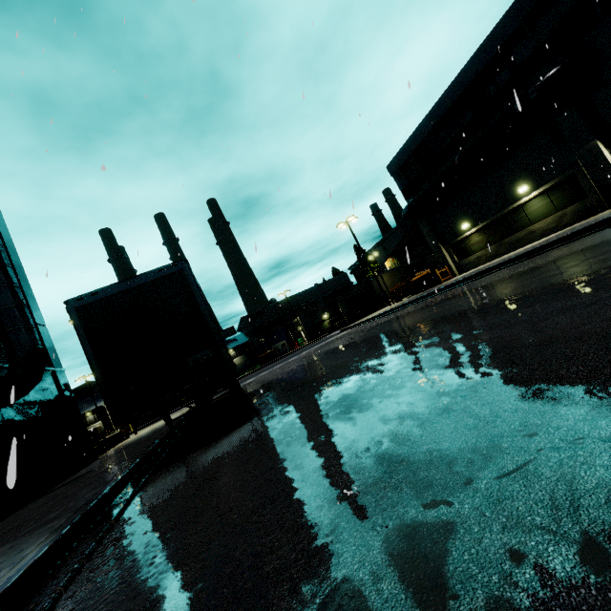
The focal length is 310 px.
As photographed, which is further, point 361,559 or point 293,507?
point 293,507

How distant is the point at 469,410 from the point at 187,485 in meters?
3.80

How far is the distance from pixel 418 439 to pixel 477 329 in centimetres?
324

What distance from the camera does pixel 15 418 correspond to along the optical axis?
442 inches

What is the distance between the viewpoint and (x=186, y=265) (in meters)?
7.23

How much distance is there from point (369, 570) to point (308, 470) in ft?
4.74

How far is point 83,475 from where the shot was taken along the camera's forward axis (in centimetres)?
1018

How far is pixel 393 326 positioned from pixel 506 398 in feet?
33.1

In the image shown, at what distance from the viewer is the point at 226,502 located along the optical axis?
9.80 ft

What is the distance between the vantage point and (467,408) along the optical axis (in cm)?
251

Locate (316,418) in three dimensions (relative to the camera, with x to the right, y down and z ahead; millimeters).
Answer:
(158, 1624, 4387)

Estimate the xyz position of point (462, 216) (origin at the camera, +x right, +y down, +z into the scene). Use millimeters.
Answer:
(11245, -6392, 21875)

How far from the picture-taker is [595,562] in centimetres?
102

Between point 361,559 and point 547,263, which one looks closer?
point 361,559

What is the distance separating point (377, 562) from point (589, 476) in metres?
1.02

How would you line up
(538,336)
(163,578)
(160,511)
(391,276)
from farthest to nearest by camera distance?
(391,276) > (160,511) > (538,336) > (163,578)

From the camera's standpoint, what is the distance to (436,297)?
16.2 m

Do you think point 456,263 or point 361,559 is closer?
point 361,559

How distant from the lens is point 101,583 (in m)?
2.58

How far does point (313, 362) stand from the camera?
44.9 ft

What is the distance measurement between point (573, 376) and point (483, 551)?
5.31 feet

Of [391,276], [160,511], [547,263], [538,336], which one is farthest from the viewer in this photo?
[391,276]

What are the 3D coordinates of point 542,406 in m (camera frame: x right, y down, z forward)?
(1.57, 0.67, 2.03)
